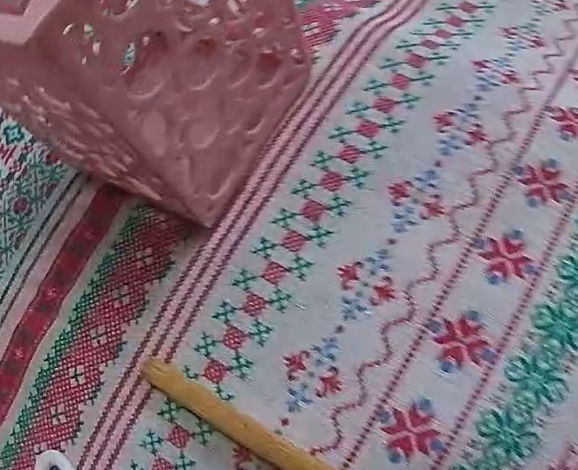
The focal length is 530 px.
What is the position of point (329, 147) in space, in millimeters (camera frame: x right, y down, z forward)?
(13, -30, 179)

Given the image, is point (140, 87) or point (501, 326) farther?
point (501, 326)

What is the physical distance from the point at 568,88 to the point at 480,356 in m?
0.107

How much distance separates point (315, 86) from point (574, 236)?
0.102 metres

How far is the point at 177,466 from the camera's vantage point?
14.7cm

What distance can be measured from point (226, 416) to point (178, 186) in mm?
68

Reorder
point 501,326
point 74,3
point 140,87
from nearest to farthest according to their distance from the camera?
point 74,3
point 140,87
point 501,326

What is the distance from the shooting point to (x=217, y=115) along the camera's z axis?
0.151 meters

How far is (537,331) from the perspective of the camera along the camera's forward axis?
0.141m

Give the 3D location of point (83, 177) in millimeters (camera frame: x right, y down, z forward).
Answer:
(-80, -25, 198)

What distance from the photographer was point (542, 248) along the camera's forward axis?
15.1 cm

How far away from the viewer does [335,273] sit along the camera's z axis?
16.1 cm

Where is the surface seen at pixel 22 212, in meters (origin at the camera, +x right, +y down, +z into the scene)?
(-0.108, -0.014, 0.199)

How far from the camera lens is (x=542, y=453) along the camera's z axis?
0.418 ft

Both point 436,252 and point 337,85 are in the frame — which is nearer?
point 436,252

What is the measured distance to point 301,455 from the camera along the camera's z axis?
136 millimetres

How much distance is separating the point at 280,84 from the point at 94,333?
101mm

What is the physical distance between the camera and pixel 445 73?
0.183 m

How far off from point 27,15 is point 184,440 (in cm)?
12.3

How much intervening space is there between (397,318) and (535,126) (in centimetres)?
8.4

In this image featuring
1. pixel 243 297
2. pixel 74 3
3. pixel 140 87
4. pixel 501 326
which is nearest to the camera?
pixel 74 3

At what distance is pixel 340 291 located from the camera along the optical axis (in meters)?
0.158

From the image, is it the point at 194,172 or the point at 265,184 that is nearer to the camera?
the point at 194,172
